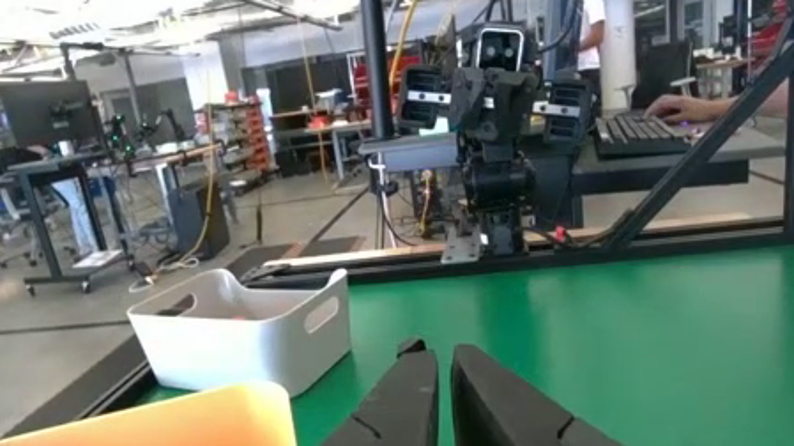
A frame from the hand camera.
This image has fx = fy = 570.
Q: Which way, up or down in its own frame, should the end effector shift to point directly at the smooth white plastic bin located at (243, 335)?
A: Down
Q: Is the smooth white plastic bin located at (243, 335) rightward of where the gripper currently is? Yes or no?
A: No
